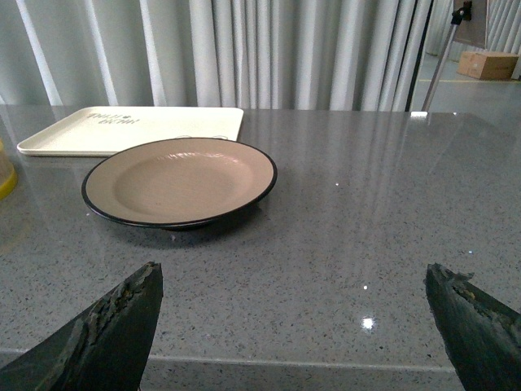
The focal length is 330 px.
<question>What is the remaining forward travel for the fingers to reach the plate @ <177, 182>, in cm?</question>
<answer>30.0 centimetres</answer>
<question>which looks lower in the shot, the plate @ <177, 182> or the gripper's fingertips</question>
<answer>the gripper's fingertips</answer>
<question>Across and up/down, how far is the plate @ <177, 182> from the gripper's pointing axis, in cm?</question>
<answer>11.7 centimetres left / 12.3 centimetres down</answer>
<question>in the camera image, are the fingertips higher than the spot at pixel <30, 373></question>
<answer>yes</answer>
